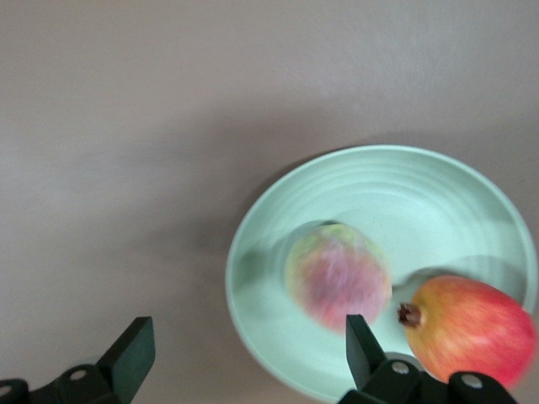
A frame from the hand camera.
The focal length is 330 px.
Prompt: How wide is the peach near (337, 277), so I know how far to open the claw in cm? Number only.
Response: 7.5

